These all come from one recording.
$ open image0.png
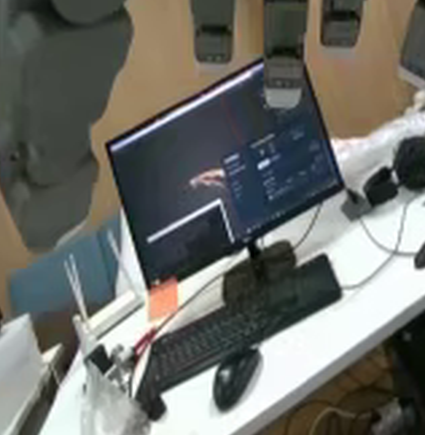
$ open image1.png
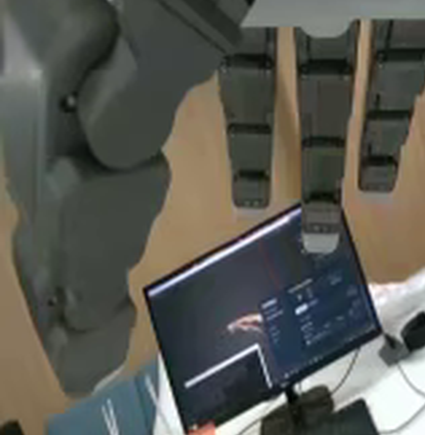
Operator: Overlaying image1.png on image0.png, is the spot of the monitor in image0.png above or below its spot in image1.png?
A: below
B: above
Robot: B
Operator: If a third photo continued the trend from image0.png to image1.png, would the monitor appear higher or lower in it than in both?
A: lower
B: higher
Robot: A
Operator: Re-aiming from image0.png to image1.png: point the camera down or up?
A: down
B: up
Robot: B
